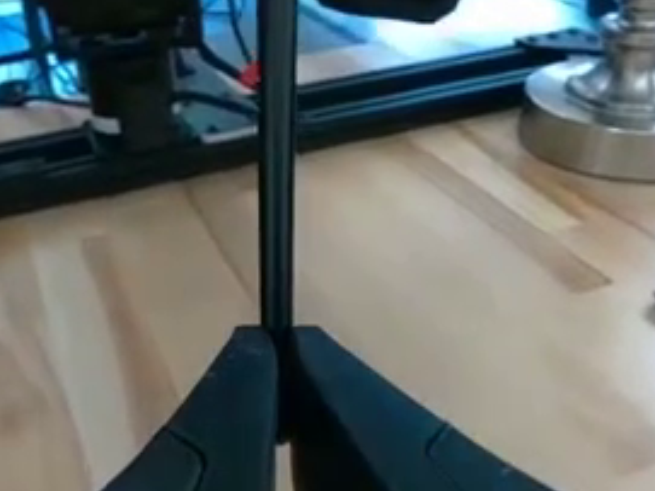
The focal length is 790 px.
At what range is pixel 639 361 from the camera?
352mm

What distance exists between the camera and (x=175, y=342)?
0.359 m

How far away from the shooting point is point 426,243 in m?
0.434

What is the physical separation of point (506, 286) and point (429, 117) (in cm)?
19.9

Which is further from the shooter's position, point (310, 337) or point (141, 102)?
point (141, 102)

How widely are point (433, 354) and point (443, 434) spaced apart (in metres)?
0.281

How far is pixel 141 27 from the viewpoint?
0.446 metres

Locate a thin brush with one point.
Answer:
(274, 71)

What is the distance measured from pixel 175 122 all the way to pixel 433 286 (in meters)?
0.202

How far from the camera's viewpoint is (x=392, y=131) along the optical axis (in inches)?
21.84

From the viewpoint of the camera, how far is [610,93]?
50.4cm

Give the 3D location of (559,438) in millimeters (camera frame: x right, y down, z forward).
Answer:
(86, 73, 314)

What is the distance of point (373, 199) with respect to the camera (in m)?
0.474

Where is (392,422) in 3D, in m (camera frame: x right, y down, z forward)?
(0.006, 0.017, 0.078)

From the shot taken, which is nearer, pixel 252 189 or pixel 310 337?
pixel 310 337

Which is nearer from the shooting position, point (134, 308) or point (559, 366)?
point (559, 366)

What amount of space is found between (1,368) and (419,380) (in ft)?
0.605

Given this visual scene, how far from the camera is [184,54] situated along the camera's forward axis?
516 mm
